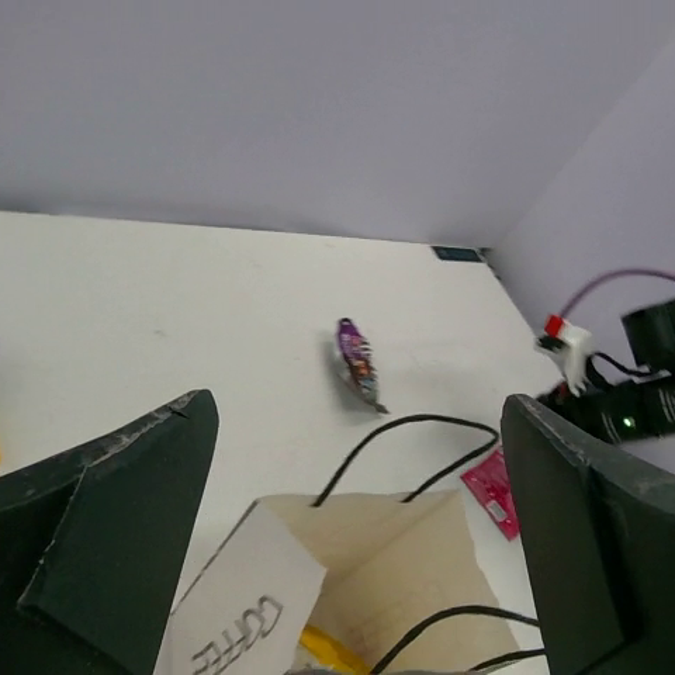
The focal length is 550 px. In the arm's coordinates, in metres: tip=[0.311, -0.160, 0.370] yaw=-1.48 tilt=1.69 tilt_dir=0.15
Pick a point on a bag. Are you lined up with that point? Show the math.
Bag: pixel (353, 566)
Going straight down, the gripper lands: below the picture
Error right in the picture ~ 0.110 m
Error up in the picture ~ 0.076 m
Picture right, in the arm's axes = (cos(yaw), sin(yaw)) = (cos(-1.48), sin(-1.48)) = (0.091, -0.996)
Picture up, in the arm's axes = (-sin(yaw), cos(yaw)) = (0.996, 0.091)
Move = error right * picture right + error up * picture up = 0.110 * (0.091, -0.996) + 0.076 * (0.996, 0.091) = (0.086, -0.103) m
Goal = tip + move = (0.311, -0.160) + (0.086, -0.103) = (0.397, -0.263) m
Length of the move = sqrt(0.086**2 + (-0.103)**2) = 0.134 m
Lined up (within 0.02 m)? 0.134 >= 0.02, so no
